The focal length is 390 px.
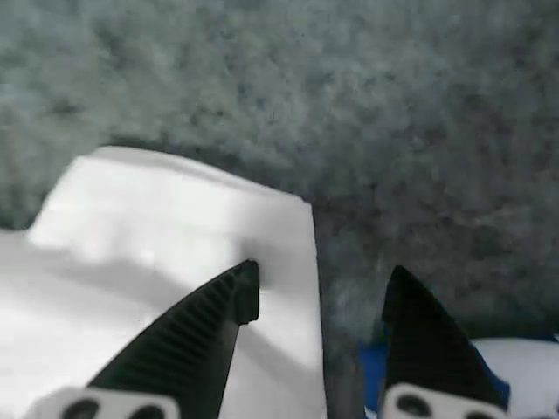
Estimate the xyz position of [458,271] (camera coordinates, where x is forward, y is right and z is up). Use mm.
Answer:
(131, 56, -21)

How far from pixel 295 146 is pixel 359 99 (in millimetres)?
23

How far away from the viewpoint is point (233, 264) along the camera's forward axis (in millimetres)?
127

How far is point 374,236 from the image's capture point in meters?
0.127

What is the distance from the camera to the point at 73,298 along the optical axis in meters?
0.123

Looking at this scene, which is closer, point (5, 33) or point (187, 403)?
point (187, 403)

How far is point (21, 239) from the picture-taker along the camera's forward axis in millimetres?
120

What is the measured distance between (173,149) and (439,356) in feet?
0.290

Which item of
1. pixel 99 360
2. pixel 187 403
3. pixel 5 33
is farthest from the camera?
pixel 99 360

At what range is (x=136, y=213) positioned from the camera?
120mm

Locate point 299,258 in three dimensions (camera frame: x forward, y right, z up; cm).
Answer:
(12.8, 0.3, -1.6)

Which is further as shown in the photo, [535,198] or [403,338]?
[535,198]

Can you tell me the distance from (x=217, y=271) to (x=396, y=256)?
0.059m

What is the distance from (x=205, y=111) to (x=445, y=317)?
0.085 m

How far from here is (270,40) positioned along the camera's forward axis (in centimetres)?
10.8

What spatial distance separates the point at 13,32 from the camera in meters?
0.105

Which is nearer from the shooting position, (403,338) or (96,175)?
(403,338)

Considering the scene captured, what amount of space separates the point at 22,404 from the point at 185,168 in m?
0.103

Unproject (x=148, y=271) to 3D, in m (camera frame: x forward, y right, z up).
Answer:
(0.125, -0.044, -0.020)

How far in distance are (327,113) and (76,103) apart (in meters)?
0.071

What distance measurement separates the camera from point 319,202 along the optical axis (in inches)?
4.83

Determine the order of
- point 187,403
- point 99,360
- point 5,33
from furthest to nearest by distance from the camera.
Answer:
point 99,360 → point 5,33 → point 187,403

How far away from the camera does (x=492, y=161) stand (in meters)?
0.120
